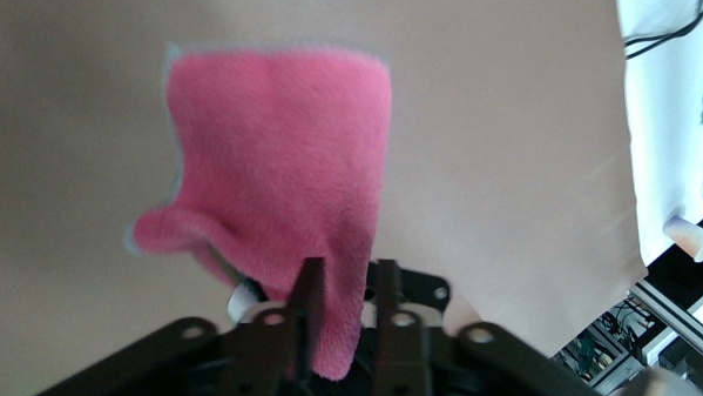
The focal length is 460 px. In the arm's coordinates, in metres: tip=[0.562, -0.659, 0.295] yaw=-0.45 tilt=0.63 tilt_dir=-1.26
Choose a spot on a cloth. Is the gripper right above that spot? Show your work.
Cloth: at (283, 131)
Where the gripper would land: (350, 303)
Error right in the picture: about -0.006 m
Error up in the picture: about 0.055 m
Picture right, in the arm's axes = (cos(yaw), sin(yaw)) = (cos(-0.45), sin(-0.45)) = (0.900, -0.435)
Picture up, in the arm's axes = (-sin(yaw), cos(yaw)) = (0.435, 0.900)
Move = error right * picture right + error up * picture up = -0.006 * (0.900, -0.435) + 0.055 * (0.435, 0.900) = (0.019, 0.052) m
Goal = tip + move = (0.562, -0.659) + (0.019, 0.052) = (0.581, -0.607) m
Length of the move = sqrt(0.019^2 + 0.052^2) = 0.055 m
Lined up (within 0.02 m)? 0.055 >= 0.02, so no
